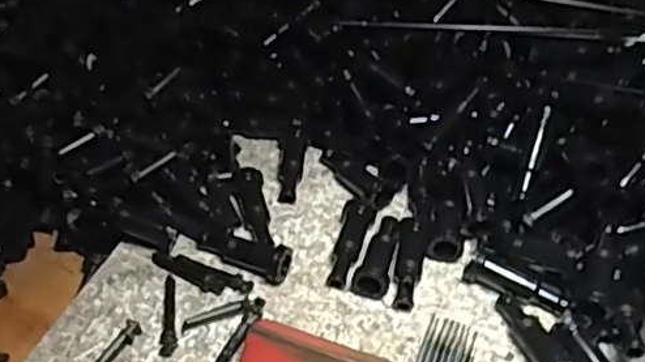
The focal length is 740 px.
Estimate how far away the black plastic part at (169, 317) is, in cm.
48.1
